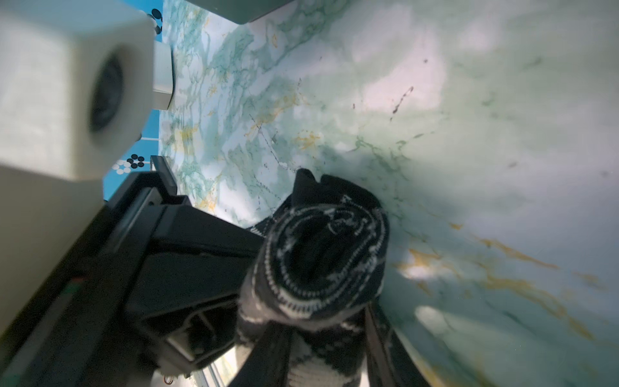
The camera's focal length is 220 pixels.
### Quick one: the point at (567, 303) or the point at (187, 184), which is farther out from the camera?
the point at (187, 184)

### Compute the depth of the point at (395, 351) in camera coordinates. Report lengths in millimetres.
61 millimetres

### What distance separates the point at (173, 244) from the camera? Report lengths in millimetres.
87 millimetres

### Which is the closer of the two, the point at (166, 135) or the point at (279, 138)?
the point at (279, 138)

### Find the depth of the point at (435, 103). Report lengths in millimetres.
84 millimetres

